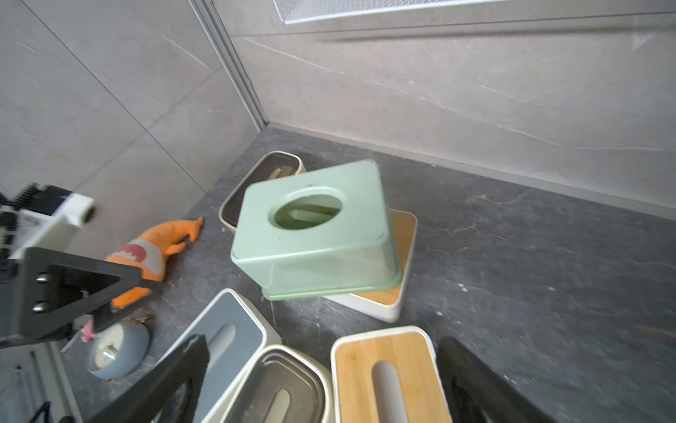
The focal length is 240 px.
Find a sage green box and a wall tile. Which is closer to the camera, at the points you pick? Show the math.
Sage green box: at (315, 244), depth ≈ 23.8 cm
Wall tile: at (207, 129), depth ≈ 67.1 cm
Compare the depths: 23.8 < 67.1
Answer: sage green box
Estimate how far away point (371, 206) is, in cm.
24.4
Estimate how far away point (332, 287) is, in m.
0.29
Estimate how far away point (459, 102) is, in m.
0.41
